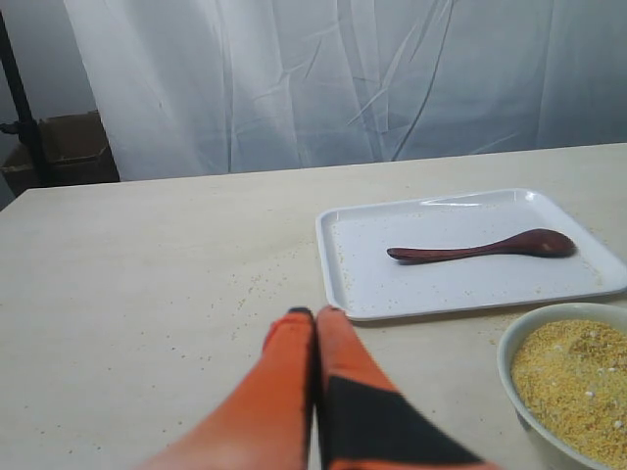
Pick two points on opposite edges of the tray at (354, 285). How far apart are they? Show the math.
Actual size ≈ 27.6 cm
Edges: (321, 266), (597, 239)
Apparent size = sqrt((597 - 321)^2 + (266 - 239)^2) = 277 px
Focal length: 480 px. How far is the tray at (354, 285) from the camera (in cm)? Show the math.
Distance = focal length * actual size / apparent size = 480 * 27.6 / 277 = 47.8 cm
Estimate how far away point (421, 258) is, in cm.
48.7
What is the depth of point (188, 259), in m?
0.541
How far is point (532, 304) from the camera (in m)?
0.421
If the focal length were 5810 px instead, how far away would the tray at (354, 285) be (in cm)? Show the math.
Distance = focal length * actual size / apparent size = 5810 * 27.6 / 277 = 578.9 cm
